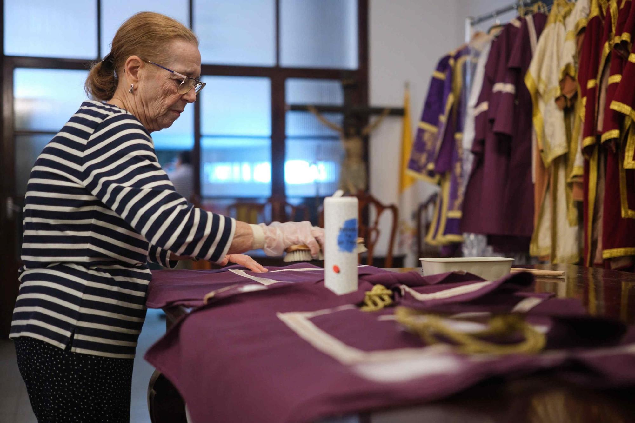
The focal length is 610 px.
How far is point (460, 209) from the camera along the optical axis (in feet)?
11.4

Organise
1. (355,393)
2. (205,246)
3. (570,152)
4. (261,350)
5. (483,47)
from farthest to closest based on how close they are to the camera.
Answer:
(483,47) > (570,152) > (205,246) > (261,350) > (355,393)

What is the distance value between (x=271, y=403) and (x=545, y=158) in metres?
2.53

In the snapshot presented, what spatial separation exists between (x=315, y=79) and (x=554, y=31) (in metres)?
2.54

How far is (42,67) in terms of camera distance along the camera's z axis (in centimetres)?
460

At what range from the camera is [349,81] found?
493cm

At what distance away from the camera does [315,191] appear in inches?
197

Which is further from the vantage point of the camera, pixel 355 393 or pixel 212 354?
pixel 212 354

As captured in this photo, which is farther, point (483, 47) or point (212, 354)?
point (483, 47)

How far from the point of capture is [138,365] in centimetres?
347

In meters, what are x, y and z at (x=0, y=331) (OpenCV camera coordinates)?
(-2.32, 0.88, 4.43)

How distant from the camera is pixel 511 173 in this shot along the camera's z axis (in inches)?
119

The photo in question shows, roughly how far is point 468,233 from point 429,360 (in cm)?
286

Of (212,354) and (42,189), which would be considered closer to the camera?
(212,354)

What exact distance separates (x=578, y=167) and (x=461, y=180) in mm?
913

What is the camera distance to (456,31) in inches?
208

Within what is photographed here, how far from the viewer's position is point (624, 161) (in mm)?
2309

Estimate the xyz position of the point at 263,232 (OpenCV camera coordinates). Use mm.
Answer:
(-100, 39, 1123)

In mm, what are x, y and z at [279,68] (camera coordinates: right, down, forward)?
(-315, -1177, 4988)

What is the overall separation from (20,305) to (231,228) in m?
0.51

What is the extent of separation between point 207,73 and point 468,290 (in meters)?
4.21

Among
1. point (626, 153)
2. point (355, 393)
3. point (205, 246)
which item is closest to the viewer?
point (355, 393)

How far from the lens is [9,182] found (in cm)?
457
